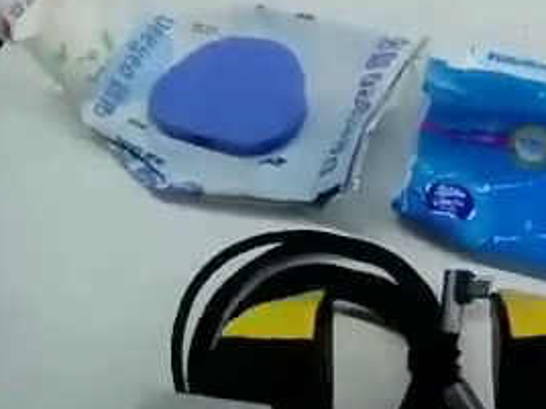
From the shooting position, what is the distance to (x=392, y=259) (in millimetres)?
157

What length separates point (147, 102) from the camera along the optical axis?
0.269 meters

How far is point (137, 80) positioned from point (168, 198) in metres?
0.097

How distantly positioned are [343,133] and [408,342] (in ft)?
0.304

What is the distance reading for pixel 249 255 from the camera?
0.197 metres

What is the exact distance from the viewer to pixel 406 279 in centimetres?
15.2

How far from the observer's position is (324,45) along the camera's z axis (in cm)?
22.3

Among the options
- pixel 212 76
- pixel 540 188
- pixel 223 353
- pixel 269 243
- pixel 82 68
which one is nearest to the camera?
pixel 223 353

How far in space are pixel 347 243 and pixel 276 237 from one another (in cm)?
3.3

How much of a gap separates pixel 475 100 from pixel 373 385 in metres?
0.114

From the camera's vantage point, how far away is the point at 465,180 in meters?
0.153

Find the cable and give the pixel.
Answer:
[430, 359]

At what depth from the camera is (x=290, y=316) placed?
0.101 m

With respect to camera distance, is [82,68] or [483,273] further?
[82,68]

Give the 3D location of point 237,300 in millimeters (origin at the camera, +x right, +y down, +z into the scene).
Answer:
(-16, 40, 177)

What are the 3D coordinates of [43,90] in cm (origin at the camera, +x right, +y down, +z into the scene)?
(-23.2, -9.2, 37.0)

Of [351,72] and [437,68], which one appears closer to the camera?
[437,68]

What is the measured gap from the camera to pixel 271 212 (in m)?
0.204
